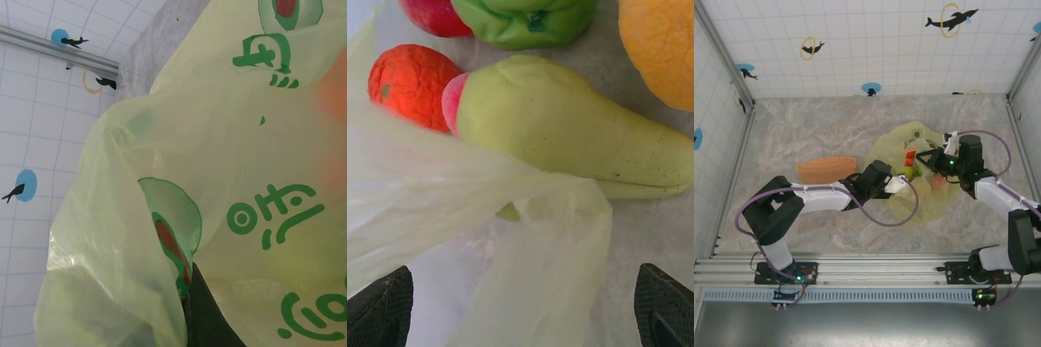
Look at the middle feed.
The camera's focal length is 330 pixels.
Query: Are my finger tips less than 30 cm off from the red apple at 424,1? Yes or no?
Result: Yes.
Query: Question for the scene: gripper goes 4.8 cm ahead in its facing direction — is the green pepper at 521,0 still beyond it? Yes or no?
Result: Yes.
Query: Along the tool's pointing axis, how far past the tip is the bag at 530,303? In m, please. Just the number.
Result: 0.048
